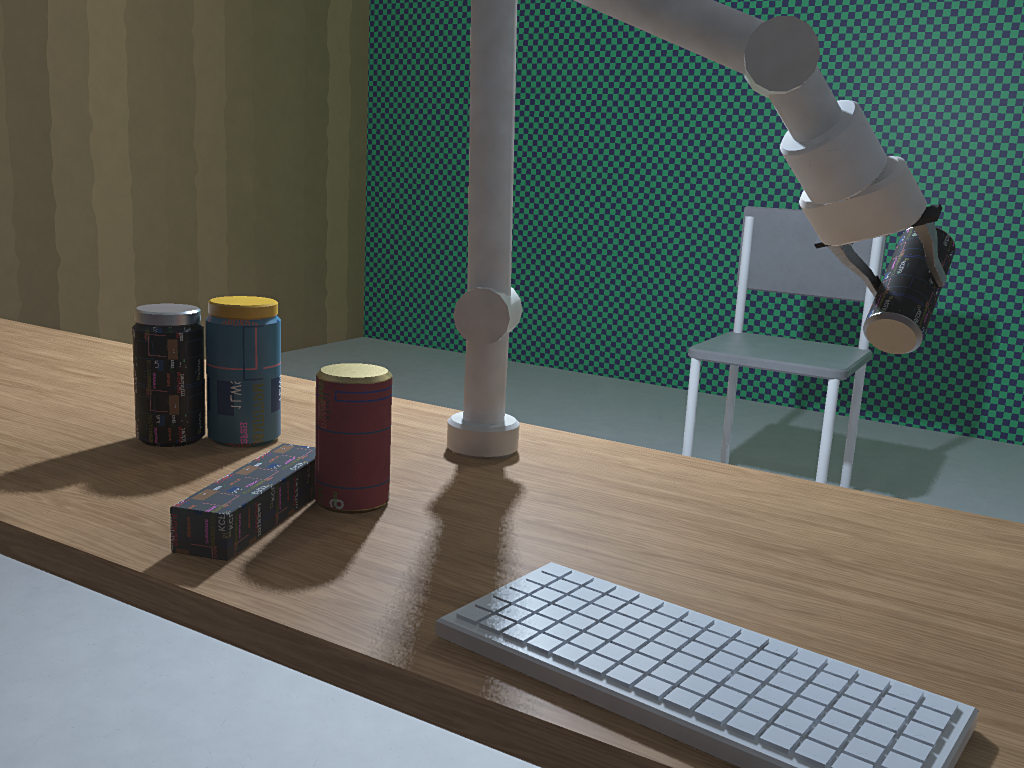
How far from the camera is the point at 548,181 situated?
176.16 inches

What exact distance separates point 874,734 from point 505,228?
0.616 m

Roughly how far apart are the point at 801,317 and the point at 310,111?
2.448 metres

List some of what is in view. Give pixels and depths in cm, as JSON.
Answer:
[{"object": "can", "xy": [353, 437], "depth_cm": 82.2}, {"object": "keyboard", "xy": [707, 678], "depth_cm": 56.4}]

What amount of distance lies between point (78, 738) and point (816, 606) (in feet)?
4.303

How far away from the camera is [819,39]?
378.3cm

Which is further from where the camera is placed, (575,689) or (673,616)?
(673,616)

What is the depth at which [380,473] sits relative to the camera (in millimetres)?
843

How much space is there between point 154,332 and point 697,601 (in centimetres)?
59.9

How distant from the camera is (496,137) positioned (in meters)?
0.959

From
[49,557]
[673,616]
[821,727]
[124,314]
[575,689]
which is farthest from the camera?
[124,314]

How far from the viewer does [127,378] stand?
128.8 cm

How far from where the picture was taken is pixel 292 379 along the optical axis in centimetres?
133.3

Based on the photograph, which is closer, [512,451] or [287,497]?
[287,497]

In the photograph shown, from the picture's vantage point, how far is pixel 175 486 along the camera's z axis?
88.6 centimetres

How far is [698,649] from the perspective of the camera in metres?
0.597

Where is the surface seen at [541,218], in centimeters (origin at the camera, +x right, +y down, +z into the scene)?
(13.8, -77.7, 452.4)

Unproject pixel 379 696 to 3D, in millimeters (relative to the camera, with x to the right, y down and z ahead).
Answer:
(-83, 195, 600)
